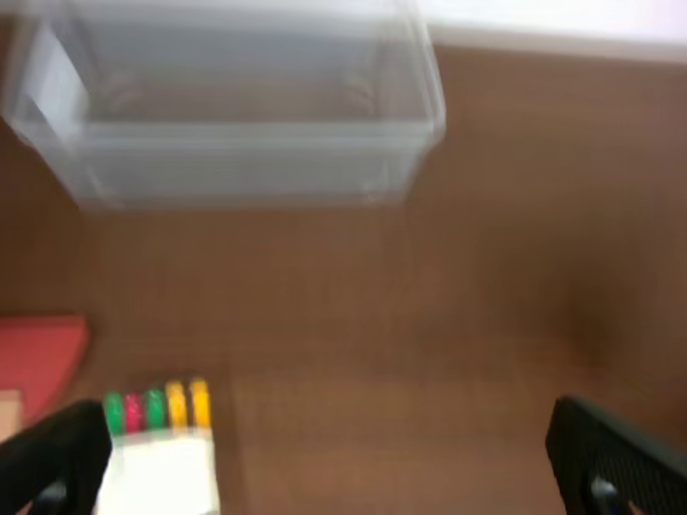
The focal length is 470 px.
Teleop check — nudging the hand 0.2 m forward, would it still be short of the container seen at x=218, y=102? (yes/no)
Yes
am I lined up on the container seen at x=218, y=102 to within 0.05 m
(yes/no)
No
